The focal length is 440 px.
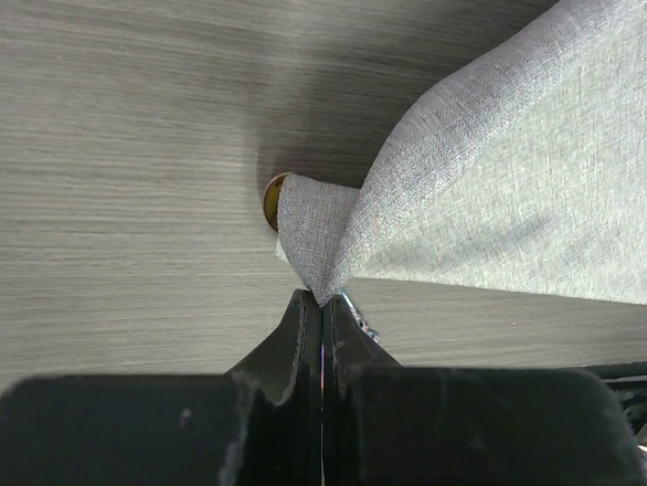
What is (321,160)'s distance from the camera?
22.2 cm

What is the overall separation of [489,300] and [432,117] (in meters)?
0.180

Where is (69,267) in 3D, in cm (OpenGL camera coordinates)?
(-13.0, -1.3, -22.2)

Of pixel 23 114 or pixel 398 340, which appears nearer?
pixel 23 114

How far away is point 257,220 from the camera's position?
0.233 meters

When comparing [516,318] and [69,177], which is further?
[516,318]

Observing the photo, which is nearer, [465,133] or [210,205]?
[465,133]

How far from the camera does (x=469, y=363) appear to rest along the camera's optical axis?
1.139ft

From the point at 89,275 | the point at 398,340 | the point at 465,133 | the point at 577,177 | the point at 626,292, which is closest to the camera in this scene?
the point at 465,133

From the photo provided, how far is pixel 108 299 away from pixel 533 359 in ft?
1.087

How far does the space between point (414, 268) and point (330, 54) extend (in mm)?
136

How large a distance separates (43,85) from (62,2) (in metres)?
0.033

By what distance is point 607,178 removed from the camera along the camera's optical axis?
27.2 centimetres

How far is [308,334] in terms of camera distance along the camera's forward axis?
10.0cm

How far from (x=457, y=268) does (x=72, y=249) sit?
0.724ft

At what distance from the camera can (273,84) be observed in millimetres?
197

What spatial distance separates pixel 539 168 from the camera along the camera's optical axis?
25.6 centimetres

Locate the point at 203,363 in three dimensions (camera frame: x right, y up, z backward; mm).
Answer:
(-77, -78, -279)

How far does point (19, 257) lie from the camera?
0.213 metres

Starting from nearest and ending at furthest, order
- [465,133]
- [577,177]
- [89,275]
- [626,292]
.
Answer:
[465,133] < [89,275] < [577,177] < [626,292]

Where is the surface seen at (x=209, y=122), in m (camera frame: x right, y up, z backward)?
(-0.052, 0.055, -0.200)

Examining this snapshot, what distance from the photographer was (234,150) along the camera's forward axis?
20.9 cm
